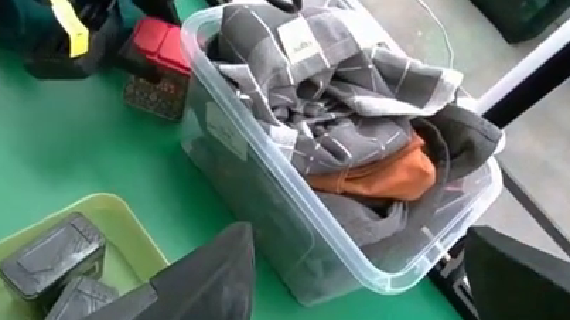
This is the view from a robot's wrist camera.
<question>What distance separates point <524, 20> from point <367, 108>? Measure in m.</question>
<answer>2.49 metres</answer>
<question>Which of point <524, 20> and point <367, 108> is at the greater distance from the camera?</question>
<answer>Point <524, 20></answer>
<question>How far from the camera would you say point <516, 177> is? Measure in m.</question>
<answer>1.94 metres</answer>
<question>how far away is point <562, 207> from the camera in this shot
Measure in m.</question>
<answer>1.95 metres</answer>
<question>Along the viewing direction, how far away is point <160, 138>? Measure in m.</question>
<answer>0.46 metres</answer>
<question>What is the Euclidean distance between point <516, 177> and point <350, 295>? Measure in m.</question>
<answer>1.77 metres</answer>
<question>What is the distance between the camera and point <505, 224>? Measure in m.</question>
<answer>1.78 metres</answer>
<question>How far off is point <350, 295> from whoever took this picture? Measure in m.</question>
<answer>0.45 metres</answer>
